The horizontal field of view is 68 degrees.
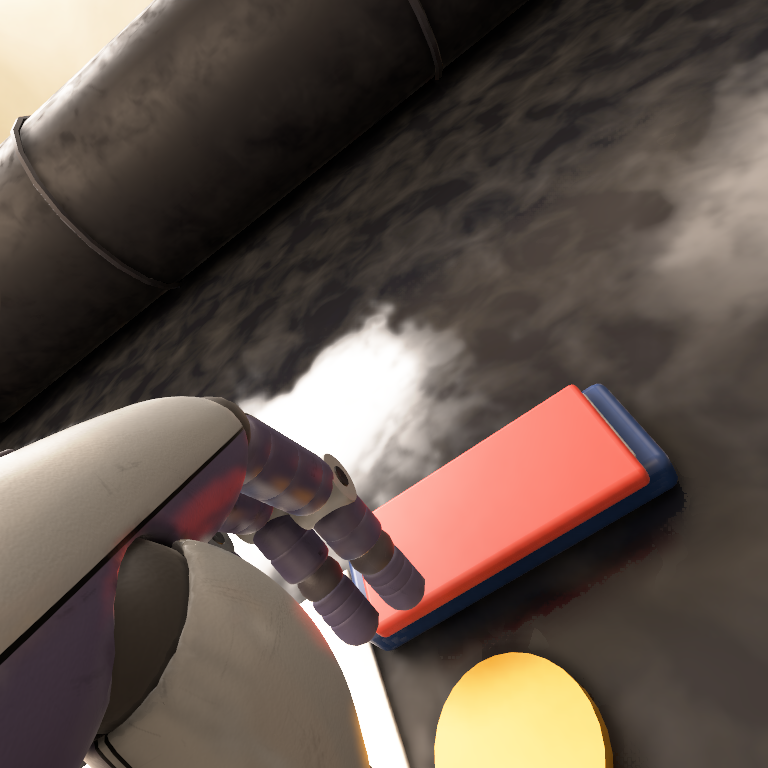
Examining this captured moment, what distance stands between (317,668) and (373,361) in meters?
0.339

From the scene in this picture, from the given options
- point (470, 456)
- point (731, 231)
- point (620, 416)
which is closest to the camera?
point (620, 416)

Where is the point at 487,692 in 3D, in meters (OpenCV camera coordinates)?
(0.040, 0.118, 0.219)

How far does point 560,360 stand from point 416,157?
38.3 centimetres

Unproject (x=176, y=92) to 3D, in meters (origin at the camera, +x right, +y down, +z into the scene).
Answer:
(-0.224, -0.315, 0.618)

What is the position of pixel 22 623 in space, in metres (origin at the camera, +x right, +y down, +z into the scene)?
(-0.036, 0.024, 0.057)

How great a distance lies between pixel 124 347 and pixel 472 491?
2.216 ft

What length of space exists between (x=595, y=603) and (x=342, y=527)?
0.116 m

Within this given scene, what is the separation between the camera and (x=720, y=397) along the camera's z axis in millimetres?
248

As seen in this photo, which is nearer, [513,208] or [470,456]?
[470,456]

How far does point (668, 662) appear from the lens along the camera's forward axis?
0.650ft

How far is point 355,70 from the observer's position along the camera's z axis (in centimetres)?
63.7

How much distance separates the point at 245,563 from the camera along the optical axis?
3.43 inches

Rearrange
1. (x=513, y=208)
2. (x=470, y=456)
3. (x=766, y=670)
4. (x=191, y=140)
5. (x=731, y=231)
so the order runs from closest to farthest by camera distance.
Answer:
(x=766, y=670) → (x=470, y=456) → (x=731, y=231) → (x=513, y=208) → (x=191, y=140)

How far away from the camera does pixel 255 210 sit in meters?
0.748

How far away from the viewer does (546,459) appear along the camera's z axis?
242 millimetres

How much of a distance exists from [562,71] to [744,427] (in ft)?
1.437

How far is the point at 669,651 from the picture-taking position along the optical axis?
0.656ft

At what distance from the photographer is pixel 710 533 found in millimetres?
216

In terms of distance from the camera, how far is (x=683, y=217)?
0.328 m

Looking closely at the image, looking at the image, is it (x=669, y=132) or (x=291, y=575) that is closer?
(x=291, y=575)

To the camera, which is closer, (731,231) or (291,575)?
(291,575)

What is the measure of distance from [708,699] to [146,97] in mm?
701
